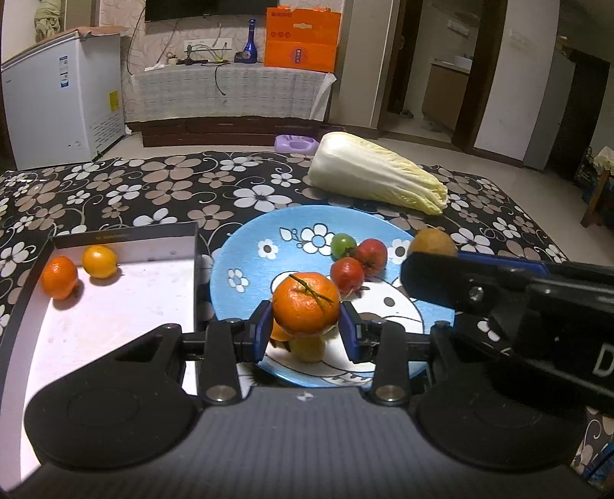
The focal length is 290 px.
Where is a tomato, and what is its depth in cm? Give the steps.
Location: (358, 265)
Edges: (338, 259), (358, 290)
Apparent size = sqrt((358 - 338)**2 + (290 - 259)**2) = 37 px
Physical size ~ 3.1 cm
Depth = focal length * physical size / apparent size = 290 * 3.1 / 37 = 24.3 cm
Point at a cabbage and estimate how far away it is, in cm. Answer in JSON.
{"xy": [374, 173], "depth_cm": 35.7}
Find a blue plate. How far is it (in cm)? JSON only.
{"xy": [268, 238], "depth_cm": 28.3}
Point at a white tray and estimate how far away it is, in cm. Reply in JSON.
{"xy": [126, 307], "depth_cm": 21.1}
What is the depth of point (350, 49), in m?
1.663
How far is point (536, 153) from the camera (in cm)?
231.3
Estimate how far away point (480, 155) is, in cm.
229.6
